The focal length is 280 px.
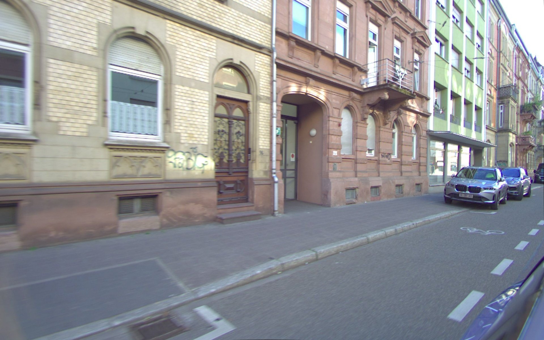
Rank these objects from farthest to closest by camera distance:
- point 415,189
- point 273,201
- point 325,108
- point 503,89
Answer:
point 503,89, point 415,189, point 325,108, point 273,201

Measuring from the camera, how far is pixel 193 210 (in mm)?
6508

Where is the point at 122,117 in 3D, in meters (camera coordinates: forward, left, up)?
(5.89, 3.06, 0.99)

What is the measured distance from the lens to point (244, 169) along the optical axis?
7801 millimetres

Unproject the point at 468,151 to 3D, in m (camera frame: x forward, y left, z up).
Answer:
(20.85, -14.86, 1.07)

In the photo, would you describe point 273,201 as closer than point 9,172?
No

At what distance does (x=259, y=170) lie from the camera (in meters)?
7.93

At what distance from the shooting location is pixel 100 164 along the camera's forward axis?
5.36 meters

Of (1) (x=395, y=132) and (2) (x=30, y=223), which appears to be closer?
(2) (x=30, y=223)

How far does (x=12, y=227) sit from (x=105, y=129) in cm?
211

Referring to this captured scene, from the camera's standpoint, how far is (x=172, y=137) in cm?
629

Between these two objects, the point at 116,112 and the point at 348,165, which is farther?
the point at 348,165

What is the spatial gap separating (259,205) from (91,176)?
409 centimetres

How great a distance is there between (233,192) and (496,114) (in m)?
29.6

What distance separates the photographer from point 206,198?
6739mm

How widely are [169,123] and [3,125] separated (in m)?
2.72

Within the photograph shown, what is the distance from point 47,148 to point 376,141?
37.8 feet

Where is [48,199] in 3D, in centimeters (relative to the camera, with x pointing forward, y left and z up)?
(477, 373, -54)

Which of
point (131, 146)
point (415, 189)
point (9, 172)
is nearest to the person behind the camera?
point (9, 172)

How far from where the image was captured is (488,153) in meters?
26.1

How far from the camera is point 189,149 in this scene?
6.55 metres

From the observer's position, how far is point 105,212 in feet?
17.5

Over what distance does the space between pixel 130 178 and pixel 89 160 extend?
0.81m
